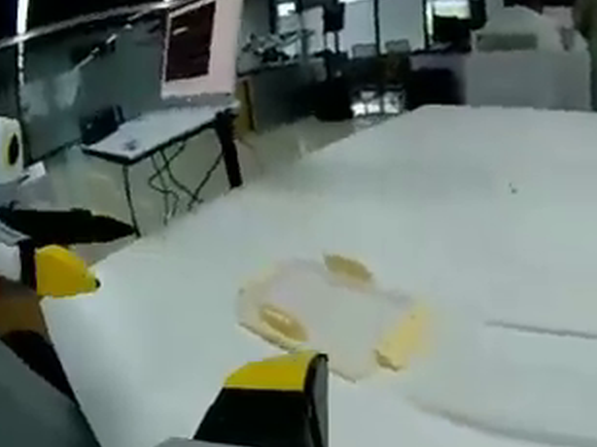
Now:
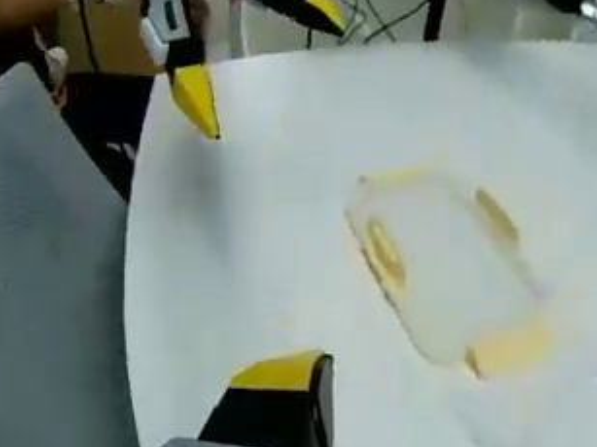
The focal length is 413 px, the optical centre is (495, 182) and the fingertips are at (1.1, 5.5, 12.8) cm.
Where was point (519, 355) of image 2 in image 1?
[415, 339]
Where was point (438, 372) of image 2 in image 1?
[364, 383]
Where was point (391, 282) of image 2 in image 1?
[296, 342]
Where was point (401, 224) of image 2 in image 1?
[285, 301]
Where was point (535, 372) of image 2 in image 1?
[434, 346]
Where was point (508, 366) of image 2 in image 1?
[412, 350]
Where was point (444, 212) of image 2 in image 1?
[311, 285]
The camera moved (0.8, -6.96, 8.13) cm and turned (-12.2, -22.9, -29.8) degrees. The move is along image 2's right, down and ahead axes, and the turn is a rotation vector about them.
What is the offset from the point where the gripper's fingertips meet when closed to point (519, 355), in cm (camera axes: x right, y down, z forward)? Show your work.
In image 1: (415, 339)
Lens distortion: small
Without the rotation = (415, 339) rotated by (12.2, 22.9, 29.8) degrees = (534, 230)
Parallax in y = 230 - 355 = -125 px
Pixels from centre = 230 - 182 = 48 px
Depth = (focal length · move down - pixels from centre · move ahead) / parallax = (413 · (-6.96) - 48 · 8.13) / (-125) = (-2874.48 - 390.24) / (-125) = -3264.72 / (-125) = 26.1 cm
Right of the camera ≈ 1.6 cm
Down from the camera ≈ 11.7 cm
From the fingertips = (right, down, depth) - fingertips = (1.6, 11.7, 26.1) - (1.1, 5.5, 12.8) = (0.5, 6.2, 13.3) cm
Between the fingers? no
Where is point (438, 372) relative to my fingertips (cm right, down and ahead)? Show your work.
In image 1: (364, 383)
Lens distortion: significant, but it mostly cancels in the depth
Without the rotation = (364, 383) rotated by (12.2, 22.9, 29.8) degrees = (479, 236)
Parallax in y = 236 - 372 = -136 px
Pixels from centre = 236 - 182 = 54 px
Depth = (focal length · move down - pixels from centre · move ahead) / parallax = (413 · (-6.96) - 54 · 8.13) / (-136) = (-2874.48 - 439.02) / (-136) = -3313.5 / (-136) = 24.4 cm
Right of the camera ≈ -3.7 cm
Down from the camera ≈ 12.3 cm
From the fingertips = (right, down, depth) - fingertips = (-3.7, 12.3, 24.4) - (1.1, 5.5, 12.8) = (-4.8, 6.8, 11.6) cm
Between the fingers? no
